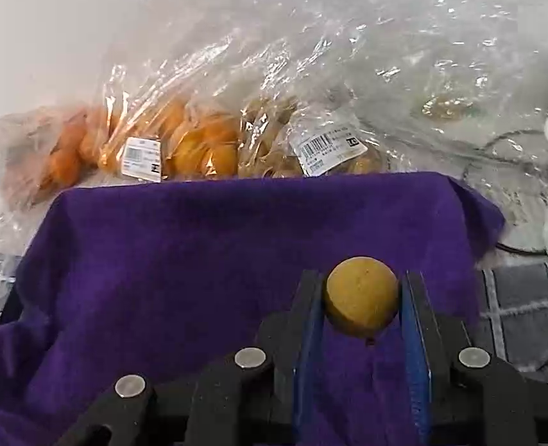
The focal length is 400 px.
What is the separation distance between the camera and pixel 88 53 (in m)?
0.403

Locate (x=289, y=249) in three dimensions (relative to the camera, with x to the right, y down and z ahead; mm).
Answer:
(11, 18, 273)

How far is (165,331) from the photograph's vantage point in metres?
0.255

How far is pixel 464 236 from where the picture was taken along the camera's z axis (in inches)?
8.19

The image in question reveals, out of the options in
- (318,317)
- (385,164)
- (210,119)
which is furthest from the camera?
(210,119)

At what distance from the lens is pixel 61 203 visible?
0.326m

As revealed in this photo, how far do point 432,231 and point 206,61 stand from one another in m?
0.256

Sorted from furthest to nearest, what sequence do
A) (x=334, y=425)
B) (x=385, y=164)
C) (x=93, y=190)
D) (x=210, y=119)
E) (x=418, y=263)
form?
(x=210, y=119), (x=93, y=190), (x=385, y=164), (x=418, y=263), (x=334, y=425)

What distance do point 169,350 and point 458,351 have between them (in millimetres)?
208

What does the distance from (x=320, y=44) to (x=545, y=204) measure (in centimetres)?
22.2

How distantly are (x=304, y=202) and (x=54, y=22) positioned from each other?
0.387 meters

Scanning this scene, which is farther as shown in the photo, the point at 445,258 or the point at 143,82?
the point at 143,82

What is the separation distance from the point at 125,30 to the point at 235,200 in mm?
215

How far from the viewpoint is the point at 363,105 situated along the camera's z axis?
0.295 m

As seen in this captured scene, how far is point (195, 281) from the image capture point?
0.276 meters

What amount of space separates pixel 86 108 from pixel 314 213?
336 millimetres

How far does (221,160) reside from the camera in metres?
0.343

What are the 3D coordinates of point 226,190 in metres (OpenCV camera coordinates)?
(-0.035, -0.023, 0.284)

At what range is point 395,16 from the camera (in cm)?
26.4

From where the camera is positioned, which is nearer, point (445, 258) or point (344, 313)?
point (344, 313)

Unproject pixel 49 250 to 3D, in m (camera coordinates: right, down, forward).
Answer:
(-0.198, 0.028, 0.304)

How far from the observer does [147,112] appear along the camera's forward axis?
1.224 ft

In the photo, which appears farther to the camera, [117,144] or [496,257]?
[117,144]
